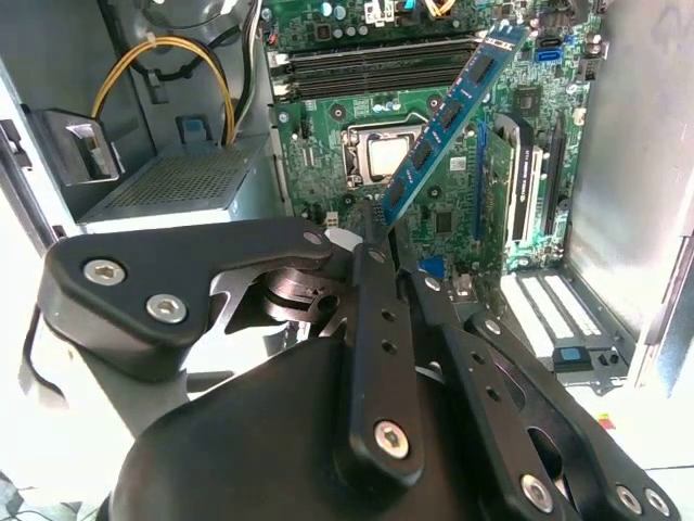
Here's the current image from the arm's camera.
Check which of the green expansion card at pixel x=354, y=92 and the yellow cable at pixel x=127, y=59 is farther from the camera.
the green expansion card

